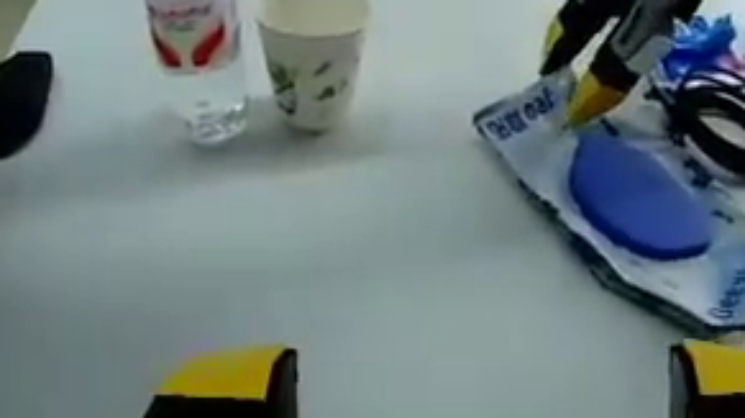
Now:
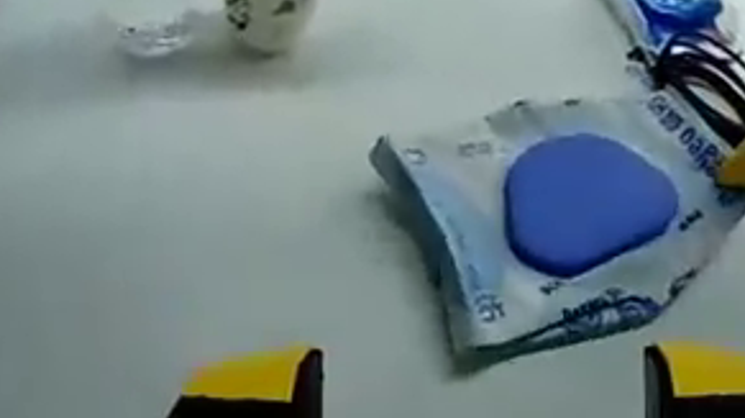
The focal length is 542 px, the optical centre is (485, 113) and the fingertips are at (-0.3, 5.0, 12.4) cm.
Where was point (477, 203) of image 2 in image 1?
[519, 243]
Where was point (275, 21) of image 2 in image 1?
[320, 105]
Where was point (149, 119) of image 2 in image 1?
[215, 199]
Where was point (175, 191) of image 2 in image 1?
[248, 263]
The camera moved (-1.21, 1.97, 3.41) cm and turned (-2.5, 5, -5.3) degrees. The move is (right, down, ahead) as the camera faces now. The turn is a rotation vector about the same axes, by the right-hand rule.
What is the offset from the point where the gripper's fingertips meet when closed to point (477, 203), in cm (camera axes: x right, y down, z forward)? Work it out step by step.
In image 1: (519, 243)
Lens distortion: too large to triangulate
Depth: about 25.4 cm
Right of the camera = (x - centre x) * depth / focal length = (477 - 485) * 25.4 / 542 = -0.4 cm
Down from the camera = (y - centre y) * depth / focal length = (203 - 113) * 25.4 / 542 = 4.2 cm
From the fingertips = (right, down, depth) - fingertips = (-0.4, 4.2, 25.4) - (-0.3, 5.0, 12.4) = (-0.1, -0.8, 13.0) cm
Between the fingers? no
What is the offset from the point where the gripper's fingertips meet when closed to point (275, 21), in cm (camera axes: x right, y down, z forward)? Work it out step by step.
In image 1: (320, 105)
Lens distortion: too large to triangulate
Depth: about 27.7 cm
Right of the camera: about -11.5 cm
Down from the camera: about -5.0 cm
From the fingertips = (right, down, depth) - fingertips = (-11.5, -5.0, 27.7) - (-0.3, 5.0, 12.4) = (-11.2, -10.0, 15.3) cm
Between the fingers? no
